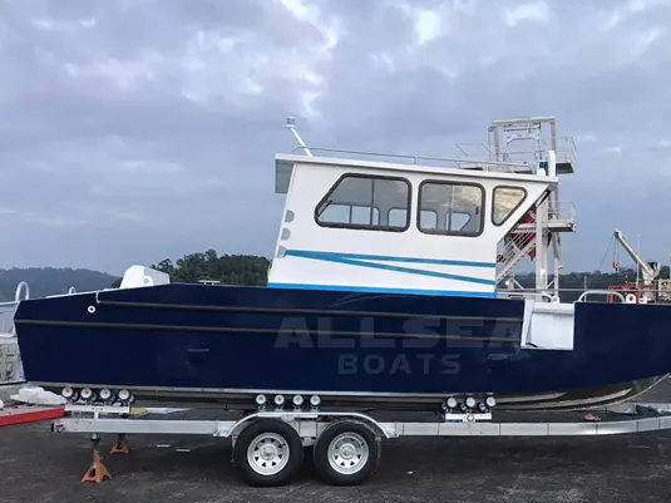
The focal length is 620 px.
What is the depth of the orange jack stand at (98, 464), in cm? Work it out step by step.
Endpoints: (95, 448), (95, 483)
Actual size ≈ 32.8 cm
Size in the image = 483 − 448 = 35 px
Distance from the camera = focal length × actual size / size in the image = 620 × 32.8 / 35 = 581.0 cm
